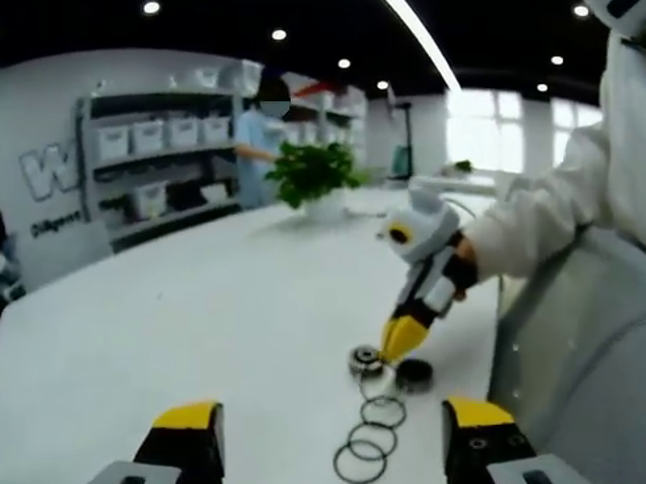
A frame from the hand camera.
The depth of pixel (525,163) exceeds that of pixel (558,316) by 359.8 cm.
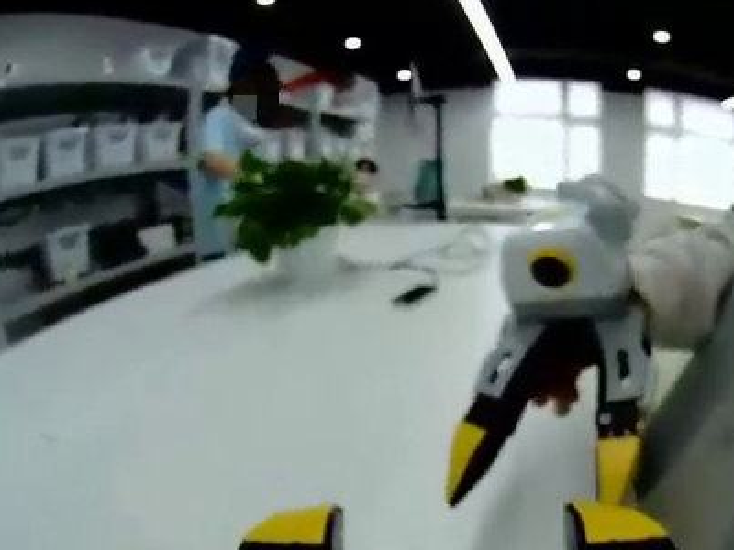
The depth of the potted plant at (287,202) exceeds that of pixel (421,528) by 58.2 cm.
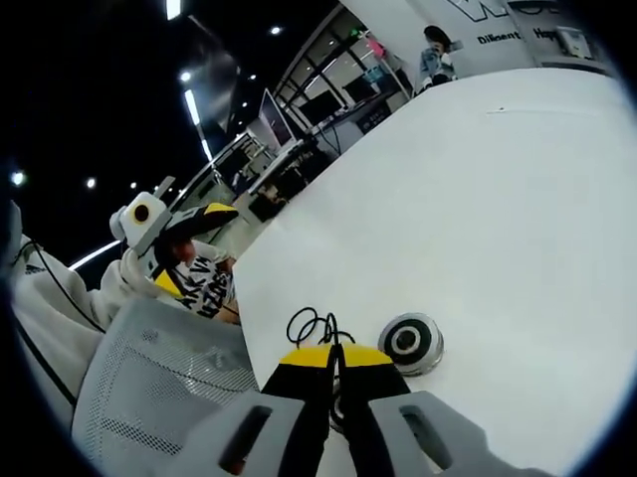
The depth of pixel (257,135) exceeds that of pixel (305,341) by 465.4 cm.
